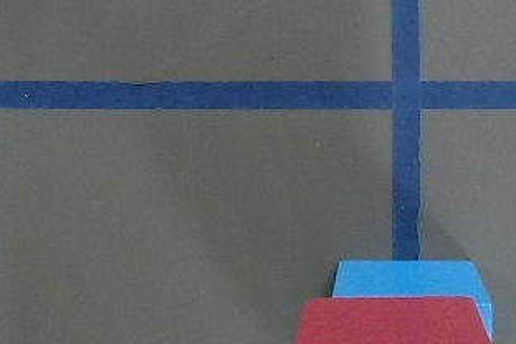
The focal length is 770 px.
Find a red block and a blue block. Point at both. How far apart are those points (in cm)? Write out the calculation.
Red block: pixel (343, 328), depth ≈ 20.4 cm
Blue block: pixel (361, 278), depth ≈ 25.9 cm
Difference across the image ≈ 0.5 cm
Depth difference = 25.9 - 20.4 = 5.5 cm
Total distance = √(difference across the image² + depth difference²) = √(0.5² + 5.5²) = 5.5 cm
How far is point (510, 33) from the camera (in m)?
0.271
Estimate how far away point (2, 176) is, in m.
0.280
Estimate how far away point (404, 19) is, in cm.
27.2
